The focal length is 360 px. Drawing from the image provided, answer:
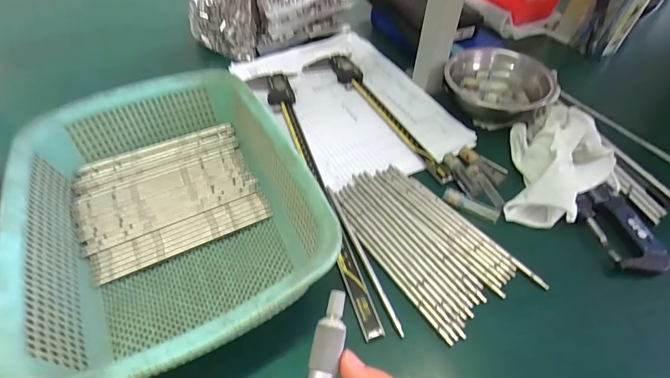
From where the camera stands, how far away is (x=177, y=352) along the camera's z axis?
0.673ft

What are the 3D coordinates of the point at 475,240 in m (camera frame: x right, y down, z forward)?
(0.134, 0.048, 0.345)

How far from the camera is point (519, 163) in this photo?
40.2 cm

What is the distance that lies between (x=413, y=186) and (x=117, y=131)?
0.325m

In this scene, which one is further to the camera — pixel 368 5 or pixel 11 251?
pixel 368 5

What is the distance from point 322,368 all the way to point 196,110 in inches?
12.73

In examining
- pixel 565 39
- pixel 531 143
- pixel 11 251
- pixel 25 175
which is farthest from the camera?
pixel 565 39

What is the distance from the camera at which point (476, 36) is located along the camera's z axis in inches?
19.95

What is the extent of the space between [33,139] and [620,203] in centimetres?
56.3

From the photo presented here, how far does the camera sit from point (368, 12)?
0.583 m

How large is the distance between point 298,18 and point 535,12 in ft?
1.194

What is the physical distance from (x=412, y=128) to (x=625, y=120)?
0.711 meters

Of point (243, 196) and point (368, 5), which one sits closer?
point (243, 196)

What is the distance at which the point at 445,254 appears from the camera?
0.334m

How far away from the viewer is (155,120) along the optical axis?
408 mm

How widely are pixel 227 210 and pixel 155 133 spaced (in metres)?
0.143

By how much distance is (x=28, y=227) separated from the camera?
0.286m

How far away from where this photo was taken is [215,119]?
0.427 meters

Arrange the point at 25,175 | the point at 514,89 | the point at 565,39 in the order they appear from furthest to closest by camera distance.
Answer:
the point at 565,39 → the point at 514,89 → the point at 25,175

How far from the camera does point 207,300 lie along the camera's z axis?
309mm

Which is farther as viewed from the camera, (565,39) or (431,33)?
(565,39)

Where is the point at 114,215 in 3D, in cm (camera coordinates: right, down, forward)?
(-21.2, 2.5, 34.9)

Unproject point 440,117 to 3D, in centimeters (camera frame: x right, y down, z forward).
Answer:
(13.2, -8.8, 45.2)
